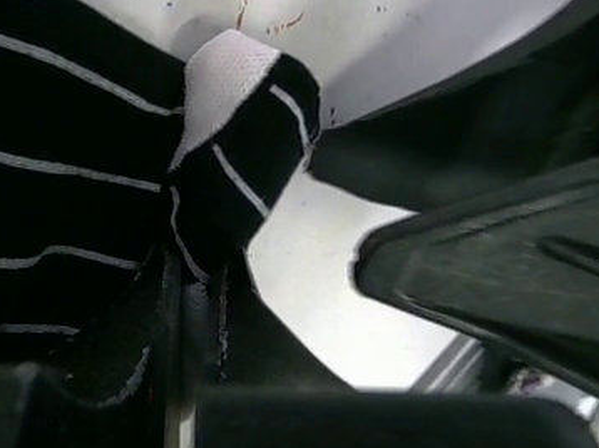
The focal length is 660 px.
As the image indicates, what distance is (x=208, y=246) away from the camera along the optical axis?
12.7 cm

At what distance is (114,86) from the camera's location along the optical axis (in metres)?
0.118

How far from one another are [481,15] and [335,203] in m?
0.089

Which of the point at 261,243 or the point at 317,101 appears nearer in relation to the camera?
the point at 317,101

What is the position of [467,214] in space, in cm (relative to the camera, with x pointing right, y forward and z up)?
(3.1, 12.7, 0.2)

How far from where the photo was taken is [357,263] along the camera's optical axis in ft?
0.429

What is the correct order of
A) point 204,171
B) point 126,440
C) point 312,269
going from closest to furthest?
point 126,440 → point 204,171 → point 312,269

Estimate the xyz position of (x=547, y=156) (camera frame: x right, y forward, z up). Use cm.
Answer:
(6.8, 18.7, 1.9)

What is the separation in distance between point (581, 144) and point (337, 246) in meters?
0.080

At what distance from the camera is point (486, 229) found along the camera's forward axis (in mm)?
126

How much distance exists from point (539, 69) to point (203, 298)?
0.115 metres

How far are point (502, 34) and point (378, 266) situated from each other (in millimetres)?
162

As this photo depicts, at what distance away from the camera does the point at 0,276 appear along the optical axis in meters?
0.110

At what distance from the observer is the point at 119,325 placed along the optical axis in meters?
0.094

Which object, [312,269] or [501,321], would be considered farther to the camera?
[312,269]

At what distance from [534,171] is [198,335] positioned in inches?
4.99

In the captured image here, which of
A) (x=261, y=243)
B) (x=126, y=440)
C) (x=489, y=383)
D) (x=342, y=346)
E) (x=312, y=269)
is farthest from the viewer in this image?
(x=489, y=383)

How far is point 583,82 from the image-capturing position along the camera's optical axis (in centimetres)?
17.8

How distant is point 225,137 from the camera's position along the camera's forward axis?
4.83 inches

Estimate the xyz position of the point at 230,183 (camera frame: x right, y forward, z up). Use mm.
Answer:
(-13, 124, 8)

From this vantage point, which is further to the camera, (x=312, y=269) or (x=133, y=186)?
(x=312, y=269)

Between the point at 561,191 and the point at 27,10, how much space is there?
0.099 meters

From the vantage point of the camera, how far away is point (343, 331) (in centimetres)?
25.2
